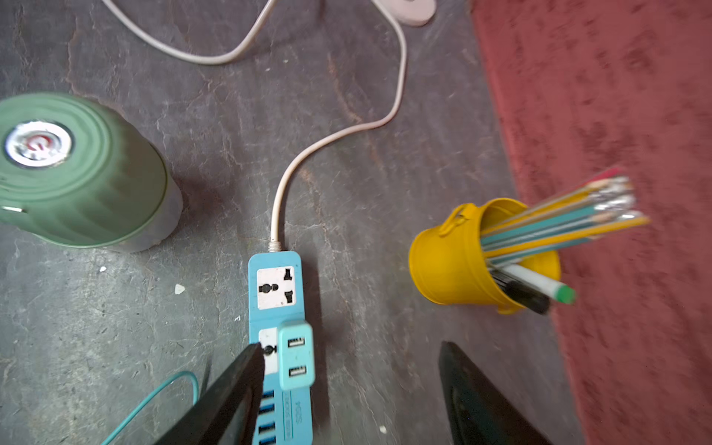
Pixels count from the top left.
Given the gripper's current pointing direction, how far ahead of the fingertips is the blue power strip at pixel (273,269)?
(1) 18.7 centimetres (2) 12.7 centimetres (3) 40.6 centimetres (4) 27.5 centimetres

(2) 12.7 centimetres

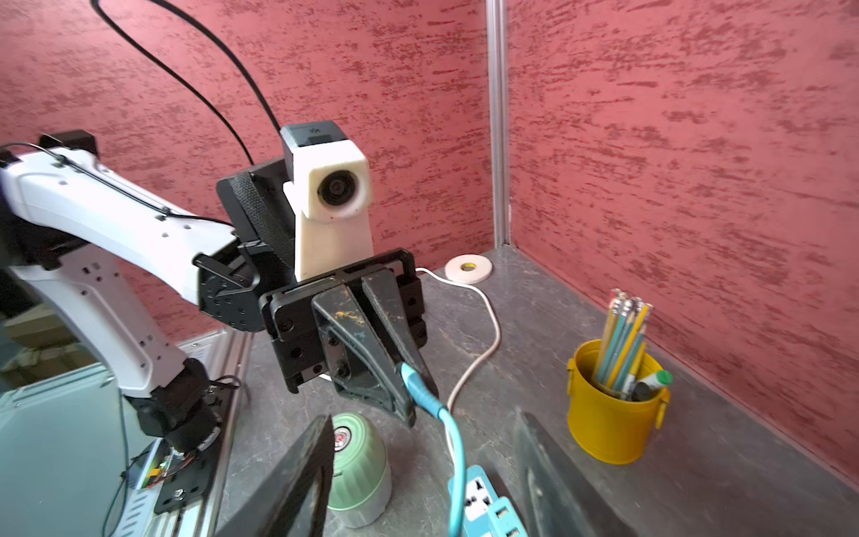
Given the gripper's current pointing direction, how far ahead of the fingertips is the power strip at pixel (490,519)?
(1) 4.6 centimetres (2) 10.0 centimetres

(2) 10.0 centimetres

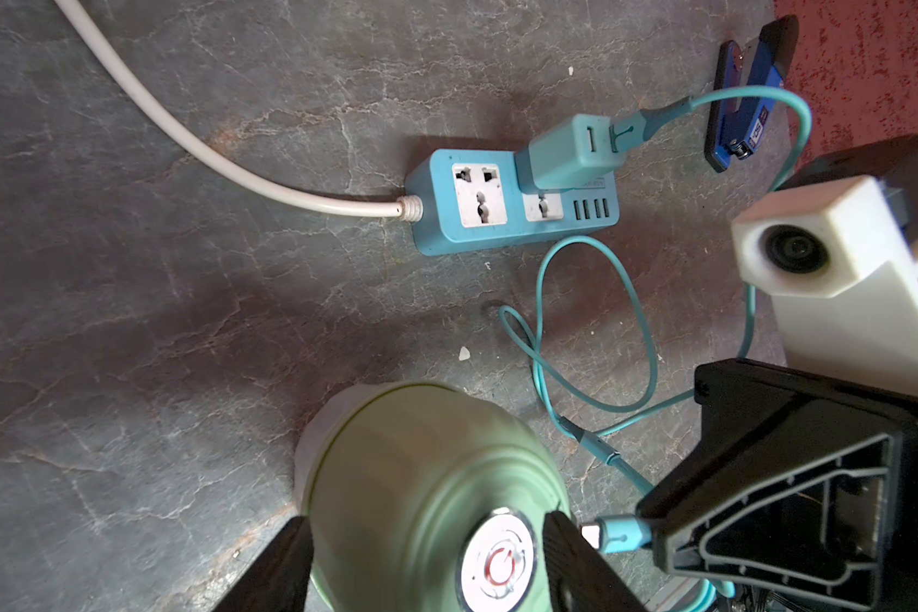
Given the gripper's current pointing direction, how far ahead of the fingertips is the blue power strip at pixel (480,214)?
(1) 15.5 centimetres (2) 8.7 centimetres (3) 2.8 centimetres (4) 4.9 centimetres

(1) 15.5 centimetres

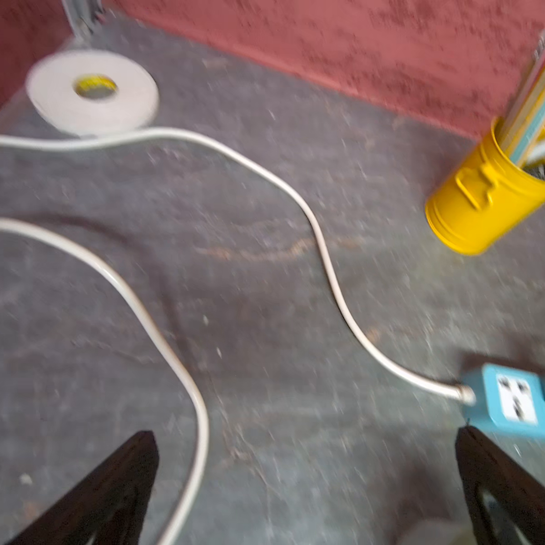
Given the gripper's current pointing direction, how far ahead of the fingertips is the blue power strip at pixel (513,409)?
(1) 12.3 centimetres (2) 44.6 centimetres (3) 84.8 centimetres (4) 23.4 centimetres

(1) 12.3 centimetres

